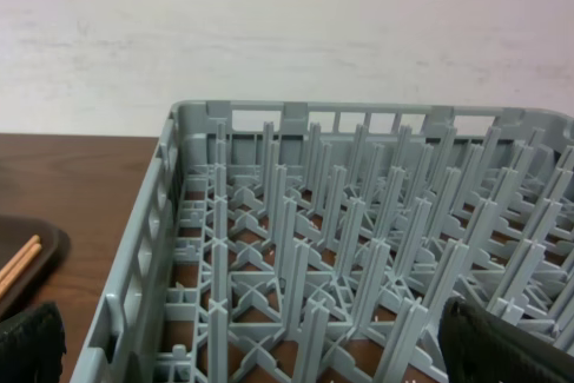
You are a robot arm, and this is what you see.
the dishwasher rack at (342, 255) lateral side vs the fingertips = right
the dishwasher rack at (342, 255) approach depth from the gripper tips = 201 mm
